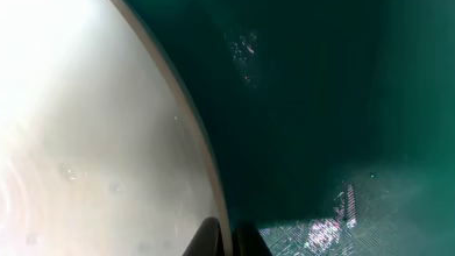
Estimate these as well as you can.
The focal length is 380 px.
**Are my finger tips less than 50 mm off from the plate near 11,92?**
no

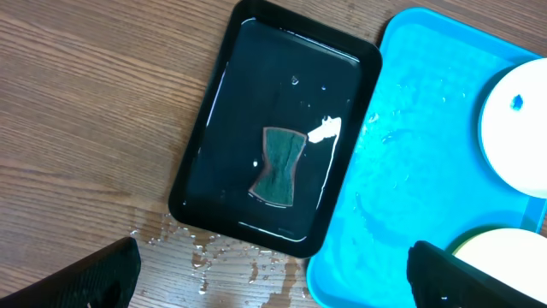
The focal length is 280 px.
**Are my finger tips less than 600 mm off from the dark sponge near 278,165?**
yes

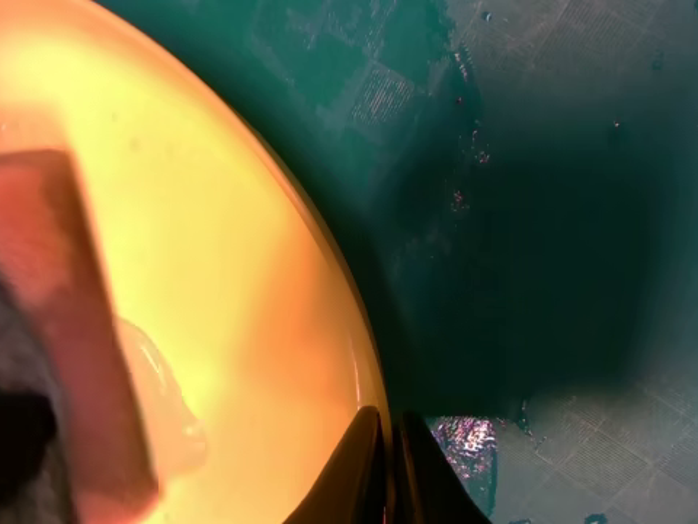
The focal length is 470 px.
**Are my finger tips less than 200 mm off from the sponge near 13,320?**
yes

